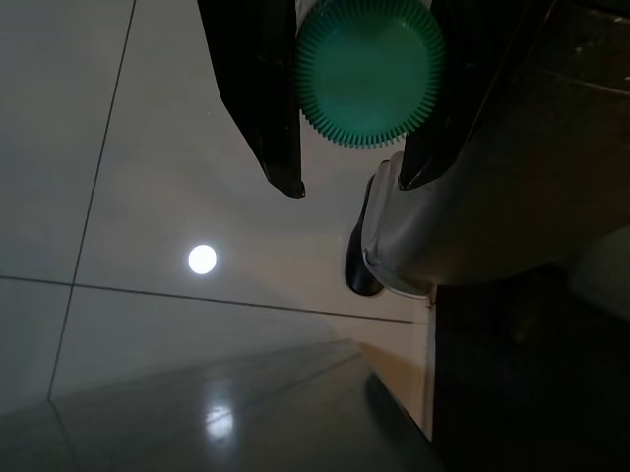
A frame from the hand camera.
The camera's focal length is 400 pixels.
Which is at less depth: the spot at pixel 359,292 or the green-capped bottle @ 370,74? green-capped bottle @ 370,74
Need the closer of the spot at pixel 581,147 and the spot at pixel 473,128 to the camera. spot at pixel 473,128
distance from the spot at pixel 297,168 to the green-capped bottle @ 370,74, in centimeters? 3.0
The spot at pixel 407,124: less than 4 centimetres from camera? True or false? False.
What's the distance to the spot at pixel 606,71 from the camera position, in centimeters? 8.7
Compute the depth of the spot at pixel 297,168 in camera coordinates. [centimeters] 9.9
Tell me how far into the scene the spot at pixel 552,85 sits, measured from the camera. [centimeters] 9.2
Could you tell me how far apart the spot at pixel 581,147 and the spot at pixel 552,85 really are, in centimeters? 2.8
